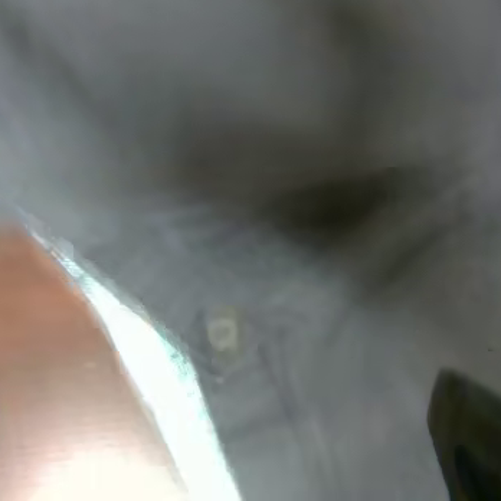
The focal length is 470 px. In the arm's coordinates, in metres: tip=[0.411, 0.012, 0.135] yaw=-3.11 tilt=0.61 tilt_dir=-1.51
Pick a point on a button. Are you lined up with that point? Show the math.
Button: pixel (222, 333)
Where the gripper would land, going straight down: (214, 361)
Offset right in the picture ≈ 0.003 m
Offset up in the picture ≈ 0.014 m
Picture right, in the arm's axes = (cos(yaw), sin(yaw)) = (cos(-3.11), sin(-3.11)) = (-1.000, -0.032)
Picture up, in the arm's axes = (-sin(yaw), cos(yaw)) = (0.032, -1.000)
Move = offset right × picture right + offset up × picture up = 0.003 × (-1.000, -0.032) + 0.014 × (0.032, -1.000) = (-0.003, -0.014) m
Goal = tip + move = (0.411, 0.012) + (-0.003, -0.014) = (0.408, -0.002) m
Distance to move = √((-0.003)² + (-0.014)²) = 0.014 m
Lined up (within 0.02 m)? 0.014 < 0.02, so yes
